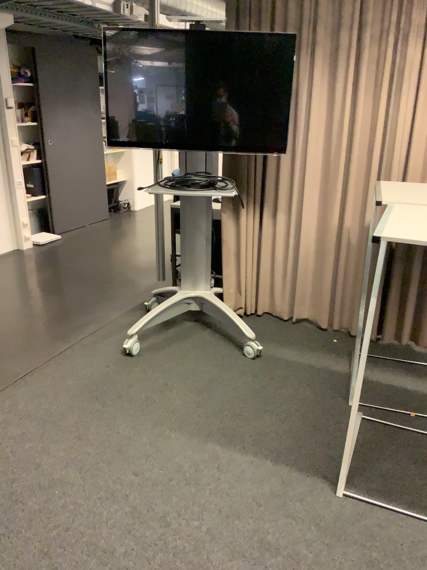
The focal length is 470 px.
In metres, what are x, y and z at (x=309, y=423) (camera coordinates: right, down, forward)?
(0.48, 0.72, 2.36)

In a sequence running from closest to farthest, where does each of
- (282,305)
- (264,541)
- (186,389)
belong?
(264,541), (186,389), (282,305)

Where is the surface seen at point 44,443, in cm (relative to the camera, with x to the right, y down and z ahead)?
(-78, 76, 219)

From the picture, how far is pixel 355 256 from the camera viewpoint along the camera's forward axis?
3158 mm

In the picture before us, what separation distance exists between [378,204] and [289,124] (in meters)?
1.18

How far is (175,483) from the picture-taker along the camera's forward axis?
6.49ft

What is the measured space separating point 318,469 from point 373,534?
0.35 meters

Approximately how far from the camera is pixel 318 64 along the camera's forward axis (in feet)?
9.52

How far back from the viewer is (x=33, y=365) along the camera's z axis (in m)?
2.84

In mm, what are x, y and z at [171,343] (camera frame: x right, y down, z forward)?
(-274, 425, 3143)

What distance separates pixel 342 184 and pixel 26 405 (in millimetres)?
2277

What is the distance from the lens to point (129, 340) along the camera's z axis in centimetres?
297

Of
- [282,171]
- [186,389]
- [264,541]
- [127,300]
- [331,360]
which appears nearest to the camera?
[264,541]

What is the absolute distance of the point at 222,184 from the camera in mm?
2873

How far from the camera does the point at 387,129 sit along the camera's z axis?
2.77 metres

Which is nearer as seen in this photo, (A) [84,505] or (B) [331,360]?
(A) [84,505]

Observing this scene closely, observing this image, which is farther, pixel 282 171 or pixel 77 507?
pixel 282 171

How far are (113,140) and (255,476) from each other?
6.57 feet

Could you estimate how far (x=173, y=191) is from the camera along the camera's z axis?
2.84m

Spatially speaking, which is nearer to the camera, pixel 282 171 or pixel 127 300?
pixel 282 171

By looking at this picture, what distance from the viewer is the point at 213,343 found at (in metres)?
3.16

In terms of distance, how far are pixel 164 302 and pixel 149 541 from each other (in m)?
1.65

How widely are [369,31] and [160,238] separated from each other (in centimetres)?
185
